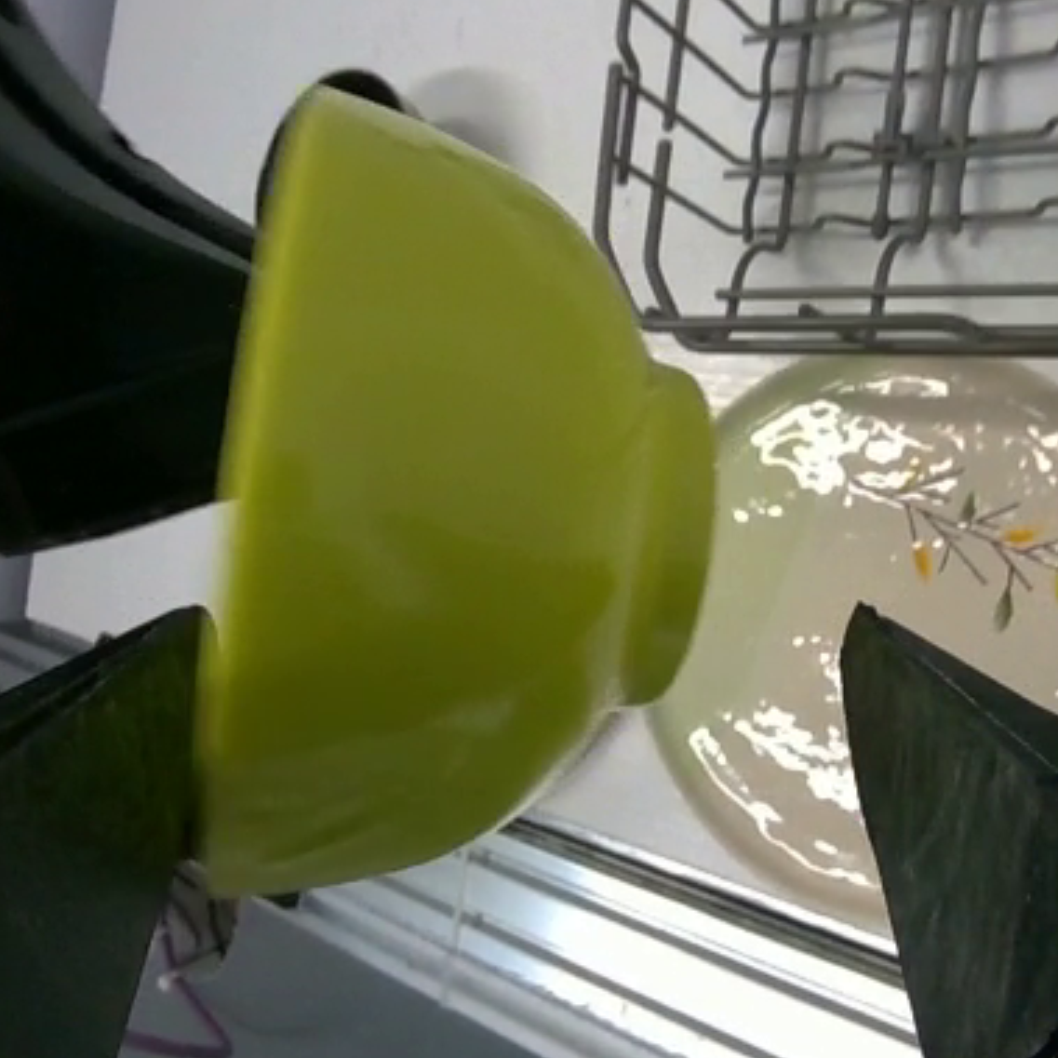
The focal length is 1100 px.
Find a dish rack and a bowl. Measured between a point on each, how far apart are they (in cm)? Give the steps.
Dish rack: pixel (992, 110), depth ≈ 40.0 cm
Bowl: pixel (470, 478), depth ≈ 11.7 cm
Difference in the image plane ≈ 21.9 cm
Depth difference = 40.0 - 11.7 = 28.3 cm
Distance = sqrt(difference in the image plane^2 + depth difference^2) = sqrt(21.9^2 + 28.3^2) = 35.8 cm
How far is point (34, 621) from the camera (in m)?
0.805
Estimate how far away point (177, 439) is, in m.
0.197
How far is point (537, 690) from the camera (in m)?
0.127
